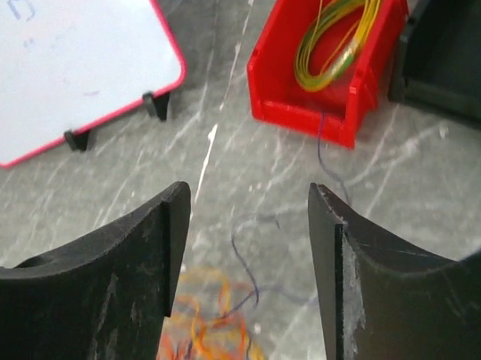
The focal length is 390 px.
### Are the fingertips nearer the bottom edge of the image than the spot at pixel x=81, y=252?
no

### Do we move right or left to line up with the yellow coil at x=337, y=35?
right

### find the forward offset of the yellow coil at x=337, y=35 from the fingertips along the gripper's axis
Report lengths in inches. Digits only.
11.9

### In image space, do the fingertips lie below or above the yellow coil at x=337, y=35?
below

